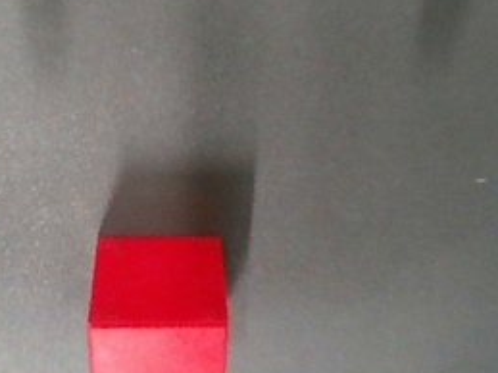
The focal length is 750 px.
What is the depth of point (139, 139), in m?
0.20
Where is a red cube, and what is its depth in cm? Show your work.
Location: (160, 287)
Edges: (89, 327), (227, 327)
Size in the image = 227 - 89 = 138 px
True size ≈ 3.3 cm
Depth = focal length · true size / size in the image = 750 · 3.3 / 138 = 17.9 cm
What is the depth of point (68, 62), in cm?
18.4
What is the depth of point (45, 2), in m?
0.18
